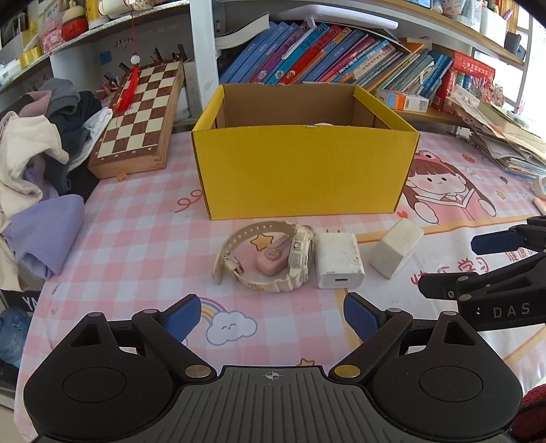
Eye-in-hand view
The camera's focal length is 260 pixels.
[request] If this image had been mistakenly mirrored left-to-right, on which side of the white block seen at column 396, row 252 would the cream wristwatch appear, left or right?
[reply] Right.
[request] If the cream wristwatch and the white block seen at column 396, row 252 were packed in a box in reverse order from how the photo shows them, which side would the white block seen at column 396, row 252 be on, right or left?
[reply] Left.
